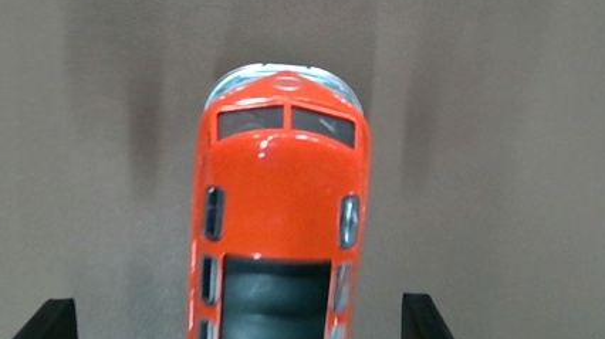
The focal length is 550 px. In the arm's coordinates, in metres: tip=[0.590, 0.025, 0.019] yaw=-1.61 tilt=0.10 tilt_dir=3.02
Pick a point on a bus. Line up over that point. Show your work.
Bus: pixel (276, 250)
Spot straight below the gripper: (242, 307)
Error right in the picture ≈ 0.011 m
Error up in the picture ≈ 0.030 m
Picture right, in the arm's axes = (cos(yaw), sin(yaw)) = (cos(-1.61), sin(-1.61)) = (-0.039, -0.999)
Picture up, in the arm's axes = (-sin(yaw), cos(yaw)) = (0.999, -0.039)
Move = error right * picture right + error up * picture up = 0.011 * (-0.039, -0.999) + 0.030 * (0.999, -0.039) = (0.030, -0.012) m
Goal = tip + move = (0.590, 0.025) + (0.030, -0.012) = (0.620, 0.013) m
Distance to move = sqrt(0.030^2 + (-0.012)^2) = 0.032 m
Lined up to begin with (within 0.02 m)? 0.032 >= 0.02, so no
